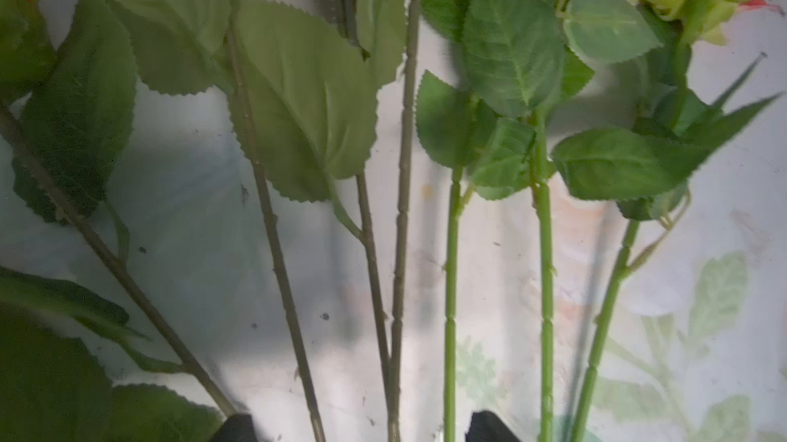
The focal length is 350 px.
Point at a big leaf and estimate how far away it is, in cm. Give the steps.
Pixel: (514, 47)
Opposite edges: (463, 43), (563, 56)
Apparent size = sqrt((563 - 463)**2 + (56 - 43)**2) = 101 px
Actual size ~ 4.2 cm
Distance = focal length * actual size / apparent size = 350 * 4.2 / 101 = 14.6 cm
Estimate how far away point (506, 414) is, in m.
0.158
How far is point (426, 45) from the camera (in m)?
0.171
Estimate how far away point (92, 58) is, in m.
0.133
